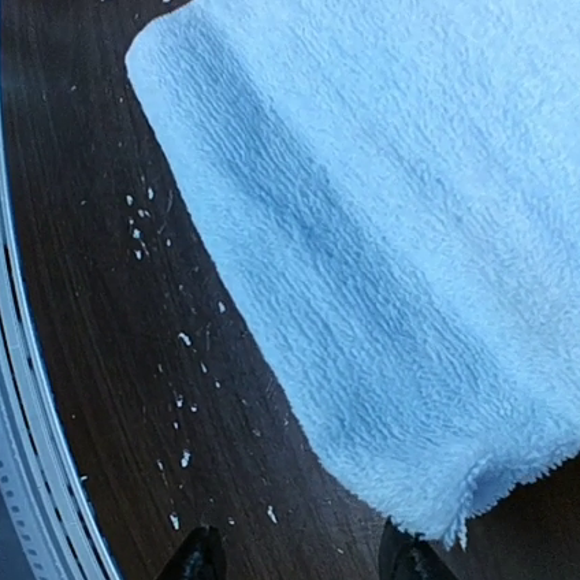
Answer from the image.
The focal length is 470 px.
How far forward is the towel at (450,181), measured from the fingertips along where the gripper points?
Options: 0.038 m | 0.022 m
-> 0.038 m
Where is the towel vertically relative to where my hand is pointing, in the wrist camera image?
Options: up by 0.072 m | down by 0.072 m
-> up by 0.072 m
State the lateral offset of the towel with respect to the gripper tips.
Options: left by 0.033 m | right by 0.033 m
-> right by 0.033 m
